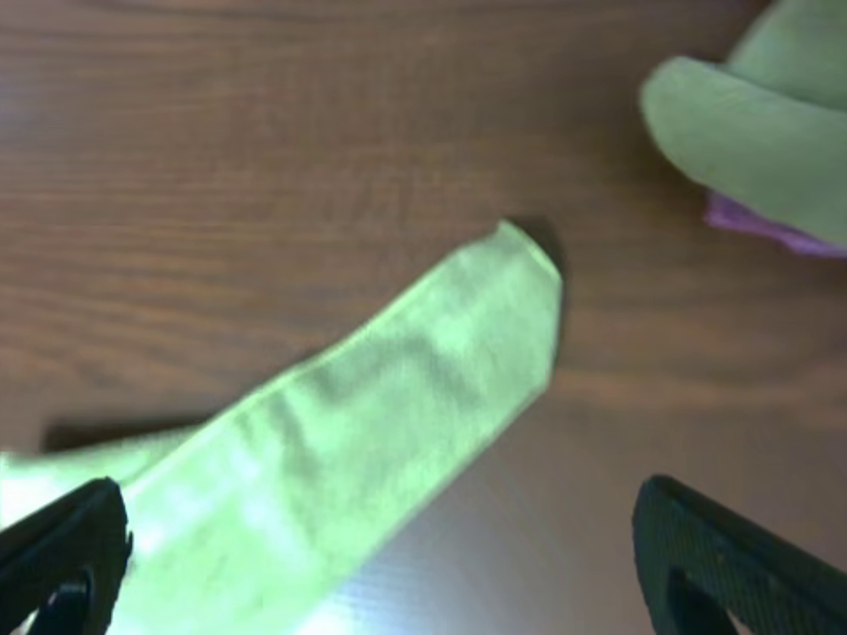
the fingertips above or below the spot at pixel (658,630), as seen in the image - Above.
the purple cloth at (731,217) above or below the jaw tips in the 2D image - Above.
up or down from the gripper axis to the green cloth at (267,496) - Down.
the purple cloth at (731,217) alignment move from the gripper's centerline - Right 154 mm, up 8 mm.
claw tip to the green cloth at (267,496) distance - 199 mm.
